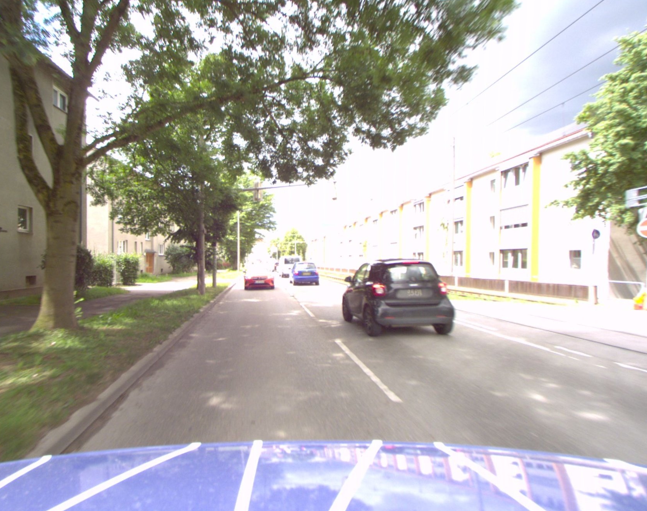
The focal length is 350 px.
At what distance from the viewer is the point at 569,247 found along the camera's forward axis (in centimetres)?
2188

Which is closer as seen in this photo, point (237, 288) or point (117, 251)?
point (237, 288)

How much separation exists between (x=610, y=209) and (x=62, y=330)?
2052 cm

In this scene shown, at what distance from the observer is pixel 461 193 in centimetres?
3119

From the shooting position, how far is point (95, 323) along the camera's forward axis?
24.7 feet

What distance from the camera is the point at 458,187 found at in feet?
104

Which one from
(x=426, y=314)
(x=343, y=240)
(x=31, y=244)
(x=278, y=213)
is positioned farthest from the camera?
(x=343, y=240)

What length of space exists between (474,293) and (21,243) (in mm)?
19776

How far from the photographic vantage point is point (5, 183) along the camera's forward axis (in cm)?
1050

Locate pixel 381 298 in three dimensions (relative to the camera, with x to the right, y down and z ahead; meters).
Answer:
(0.98, 0.79, 6.69)

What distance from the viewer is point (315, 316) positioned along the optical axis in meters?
10.5

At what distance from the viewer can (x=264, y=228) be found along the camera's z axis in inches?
2016

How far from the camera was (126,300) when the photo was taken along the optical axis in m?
12.4

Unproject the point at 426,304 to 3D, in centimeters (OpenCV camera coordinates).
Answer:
(173, 88, 667)

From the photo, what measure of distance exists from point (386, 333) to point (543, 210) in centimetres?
2101

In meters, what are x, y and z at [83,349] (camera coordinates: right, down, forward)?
(-3.88, 1.52, 5.03)

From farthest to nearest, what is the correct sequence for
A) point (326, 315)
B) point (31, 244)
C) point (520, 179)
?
point (520, 179) > point (31, 244) > point (326, 315)

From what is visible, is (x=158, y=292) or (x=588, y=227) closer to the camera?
(x=158, y=292)

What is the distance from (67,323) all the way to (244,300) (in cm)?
879

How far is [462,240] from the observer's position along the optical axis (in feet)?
102

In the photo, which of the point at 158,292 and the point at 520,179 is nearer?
the point at 158,292

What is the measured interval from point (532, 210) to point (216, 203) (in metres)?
19.1

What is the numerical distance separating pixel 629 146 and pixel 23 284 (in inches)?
893
